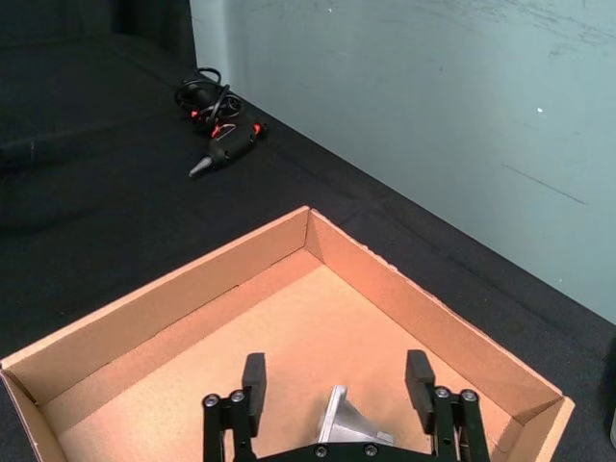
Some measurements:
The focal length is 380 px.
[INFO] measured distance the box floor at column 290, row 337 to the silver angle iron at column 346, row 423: 6.8 cm
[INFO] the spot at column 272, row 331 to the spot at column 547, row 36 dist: 48.6 cm
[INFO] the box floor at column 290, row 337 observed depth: 24.5 cm
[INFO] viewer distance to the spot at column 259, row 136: 43.3 cm
